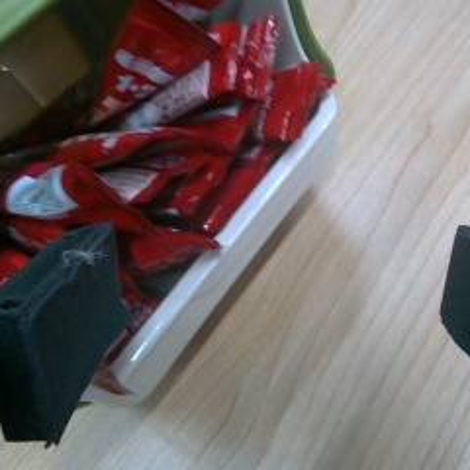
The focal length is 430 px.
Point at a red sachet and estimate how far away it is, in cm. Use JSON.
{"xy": [161, 46], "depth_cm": 12.7}
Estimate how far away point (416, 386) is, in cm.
15.1
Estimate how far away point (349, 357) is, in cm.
16.3
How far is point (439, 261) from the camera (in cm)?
17.3
